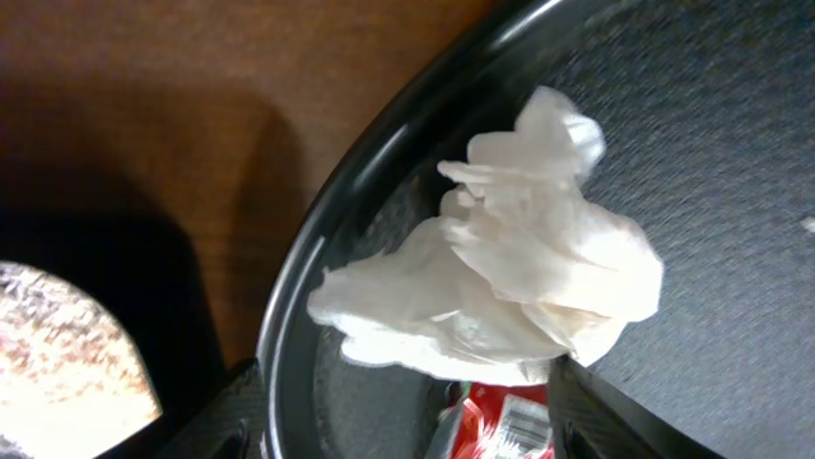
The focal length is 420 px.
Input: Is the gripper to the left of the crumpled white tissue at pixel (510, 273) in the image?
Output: yes
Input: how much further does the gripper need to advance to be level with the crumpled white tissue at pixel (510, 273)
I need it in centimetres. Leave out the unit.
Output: 1.0
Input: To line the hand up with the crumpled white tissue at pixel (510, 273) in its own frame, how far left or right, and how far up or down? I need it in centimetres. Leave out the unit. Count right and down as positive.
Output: (2.4, -2.2)
